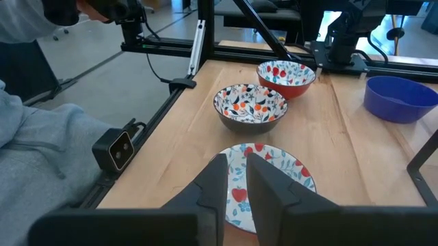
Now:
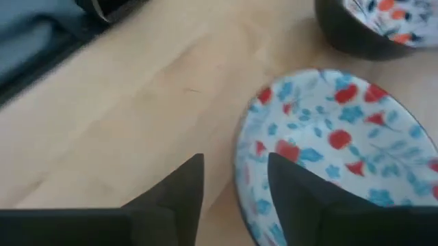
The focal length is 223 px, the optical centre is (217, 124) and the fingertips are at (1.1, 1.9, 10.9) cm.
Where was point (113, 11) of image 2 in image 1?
[124, 164]
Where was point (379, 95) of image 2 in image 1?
[261, 146]
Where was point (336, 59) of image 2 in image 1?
[248, 139]
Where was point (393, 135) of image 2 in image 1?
[278, 160]
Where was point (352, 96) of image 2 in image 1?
[250, 151]
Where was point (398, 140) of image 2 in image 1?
[281, 161]
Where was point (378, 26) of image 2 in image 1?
[259, 117]
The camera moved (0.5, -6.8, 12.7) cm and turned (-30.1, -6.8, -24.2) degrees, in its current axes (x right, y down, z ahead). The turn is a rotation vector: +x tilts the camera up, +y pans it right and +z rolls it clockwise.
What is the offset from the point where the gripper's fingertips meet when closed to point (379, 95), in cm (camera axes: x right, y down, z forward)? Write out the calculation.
Match in image 1: (261, 146)
Lens distortion: small
Without the rotation = (261, 146) rotated by (30.1, 6.8, 24.2) degrees = (305, 50)
Shift in x = 305 - 379 = -74 px
Pixels from centre = 305 - 217 = 88 px
Depth = (focal length * move right - pixels from centre * move ahead) / shift = (223 * 0.5 - 88 * 12.7) / (-74) = (111.5 - 1117.6) / (-74) = -1006.1 / (-74) = 13.6 cm
Right of the camera = (x - centre x) * depth / focal length = (379 - 217) * 13.6 / 223 = 9.9 cm
Down from the camera = (y - centre y) * depth / focal length = (95 - 124) * 13.6 / 223 = -1.8 cm
Offset = (right, down, depth) - fingertips = (9.9, -1.8, 13.6) - (1.1, 1.9, 10.9) = (8.8, -3.7, 2.7) cm
Between the fingers? no
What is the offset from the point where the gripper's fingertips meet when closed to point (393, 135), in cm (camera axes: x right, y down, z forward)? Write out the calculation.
Match in image 1: (278, 160)
Lens distortion: small
Without the rotation = (278, 160) rotated by (30.1, 6.8, 24.2) degrees = (313, 72)
Shift in x = 313 - 393 = -80 px
Pixels from centre = 313 - 217 = 96 px
Depth = (focal length * move right - pixels from centre * move ahead) / shift = (223 * 0.5 - 96 * 12.7) / (-80) = (111.5 - 1219.2) / (-80) = -1107.7 / (-80) = 13.8 cm
Right of the camera ~ 11.1 cm
Down from the camera ~ 0.7 cm
Offset = (right, down, depth) - fingertips = (11.1, 0.7, 13.8) - (1.1, 1.9, 10.9) = (10.0, -1.2, 2.9) cm
Between the fingers? no
